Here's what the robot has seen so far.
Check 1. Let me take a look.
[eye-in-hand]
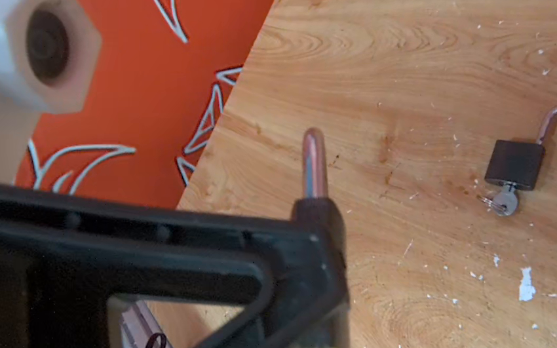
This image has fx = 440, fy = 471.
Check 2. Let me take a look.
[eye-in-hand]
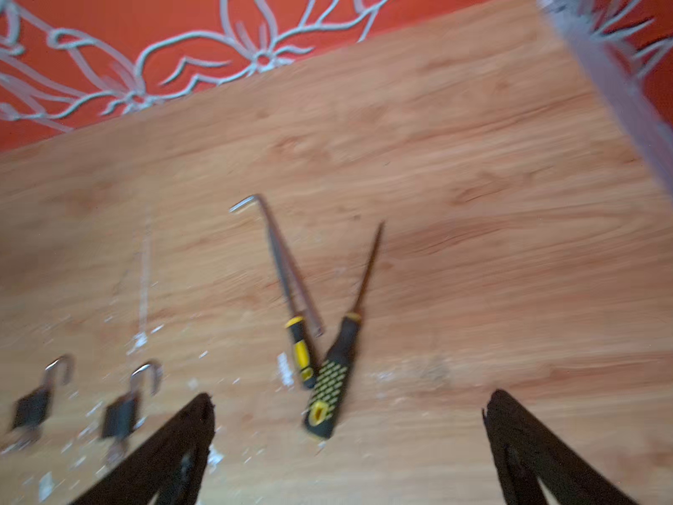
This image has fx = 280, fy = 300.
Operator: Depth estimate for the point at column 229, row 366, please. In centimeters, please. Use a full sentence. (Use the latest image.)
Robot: The point at column 229, row 366 appears at a camera distance of 29.0cm.
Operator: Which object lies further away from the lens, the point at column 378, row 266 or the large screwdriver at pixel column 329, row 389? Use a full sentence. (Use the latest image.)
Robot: When the point at column 378, row 266 and the large screwdriver at pixel column 329, row 389 are compared by camera distance, the farther is the point at column 378, row 266.
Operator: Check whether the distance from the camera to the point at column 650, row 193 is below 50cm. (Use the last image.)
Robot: Yes
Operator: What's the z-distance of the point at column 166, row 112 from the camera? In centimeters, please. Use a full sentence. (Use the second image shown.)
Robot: As far as I can tell, the point at column 166, row 112 is 46.4cm from the camera.
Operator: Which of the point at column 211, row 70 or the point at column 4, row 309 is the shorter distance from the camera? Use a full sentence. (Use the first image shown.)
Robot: Looking at the point at column 211, row 70 and the point at column 4, row 309, the camera sits closer to the point at column 4, row 309.
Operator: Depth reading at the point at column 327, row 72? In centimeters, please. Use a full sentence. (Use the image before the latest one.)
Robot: Looking through the camera, the point at column 327, row 72 is about 48.9cm away.
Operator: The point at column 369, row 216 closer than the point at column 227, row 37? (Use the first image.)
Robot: Yes
